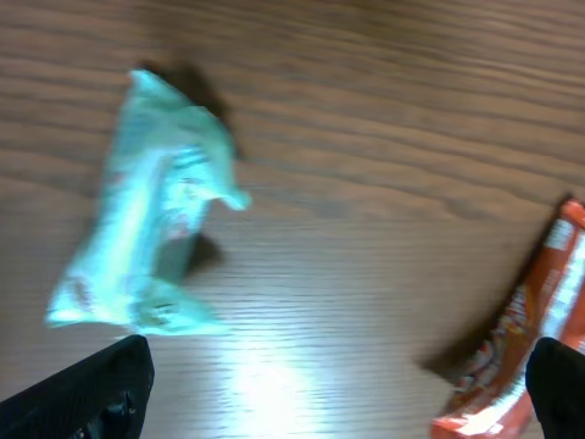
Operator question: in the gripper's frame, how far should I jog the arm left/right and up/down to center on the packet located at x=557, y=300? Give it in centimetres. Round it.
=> 13 centimetres right and 8 centimetres down
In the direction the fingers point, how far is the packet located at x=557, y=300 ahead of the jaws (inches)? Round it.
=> 5 inches
